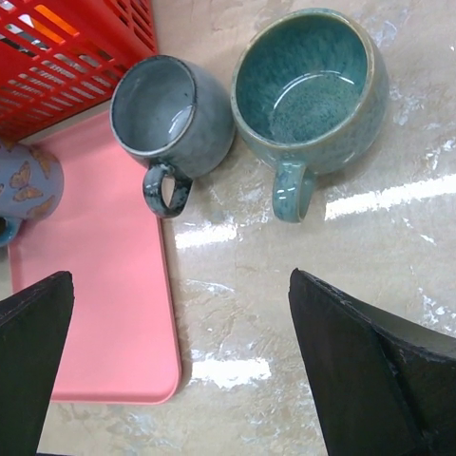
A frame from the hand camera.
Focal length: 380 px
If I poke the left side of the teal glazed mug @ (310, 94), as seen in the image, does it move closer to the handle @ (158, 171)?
No.
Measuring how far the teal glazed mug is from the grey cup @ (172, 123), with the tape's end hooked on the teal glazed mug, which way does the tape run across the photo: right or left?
Left.
